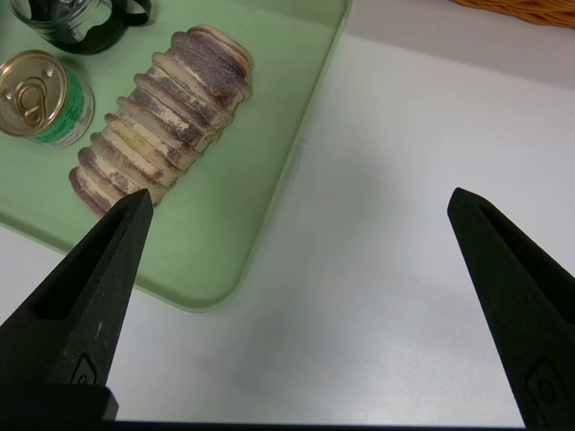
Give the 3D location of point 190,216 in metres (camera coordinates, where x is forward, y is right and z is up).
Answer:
(0.278, -0.070, -0.001)

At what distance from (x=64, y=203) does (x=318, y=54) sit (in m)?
0.224

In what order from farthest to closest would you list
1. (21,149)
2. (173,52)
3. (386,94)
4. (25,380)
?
(21,149) > (386,94) > (173,52) > (25,380)

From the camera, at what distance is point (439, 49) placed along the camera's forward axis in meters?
0.276

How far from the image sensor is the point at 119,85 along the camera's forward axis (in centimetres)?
30.1

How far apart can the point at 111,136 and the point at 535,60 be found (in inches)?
11.28

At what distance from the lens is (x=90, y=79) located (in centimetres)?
30.5

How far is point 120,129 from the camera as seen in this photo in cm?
25.1

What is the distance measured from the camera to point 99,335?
0.267ft

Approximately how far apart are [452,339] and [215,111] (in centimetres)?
21.1

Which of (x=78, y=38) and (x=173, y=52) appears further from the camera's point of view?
(x=78, y=38)

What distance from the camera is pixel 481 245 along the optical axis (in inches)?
3.82

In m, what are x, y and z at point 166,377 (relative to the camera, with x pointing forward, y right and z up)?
(0.265, -0.084, -0.113)

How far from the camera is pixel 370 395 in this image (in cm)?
24.7

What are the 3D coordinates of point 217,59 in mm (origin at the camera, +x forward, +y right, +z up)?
(254, -46, 103)

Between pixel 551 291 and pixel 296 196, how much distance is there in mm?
200

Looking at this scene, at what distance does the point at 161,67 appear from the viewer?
25.3cm

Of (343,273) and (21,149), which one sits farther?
(21,149)

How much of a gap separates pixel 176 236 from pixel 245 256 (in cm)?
5.4

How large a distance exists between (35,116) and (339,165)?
221mm

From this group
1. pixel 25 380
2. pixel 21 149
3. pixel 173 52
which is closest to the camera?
pixel 25 380

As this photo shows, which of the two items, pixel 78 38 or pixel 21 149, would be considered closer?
pixel 78 38

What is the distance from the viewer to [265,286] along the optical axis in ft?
0.873
